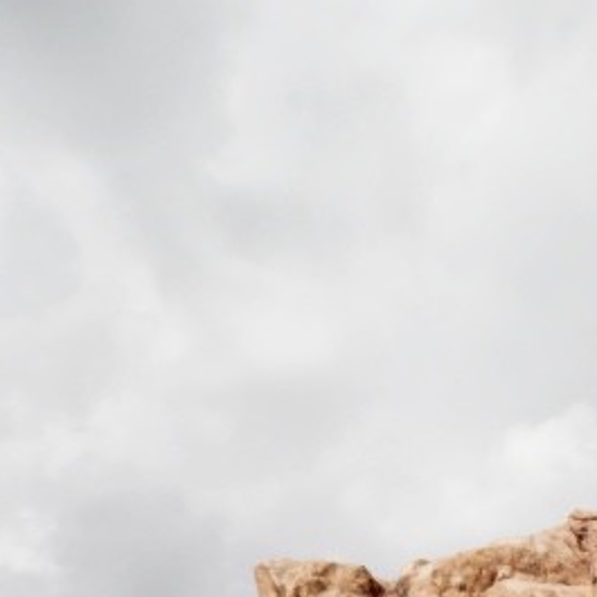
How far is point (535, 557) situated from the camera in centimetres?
7049

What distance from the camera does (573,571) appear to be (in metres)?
71.3

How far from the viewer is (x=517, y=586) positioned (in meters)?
65.2

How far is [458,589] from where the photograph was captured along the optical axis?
67.6 meters
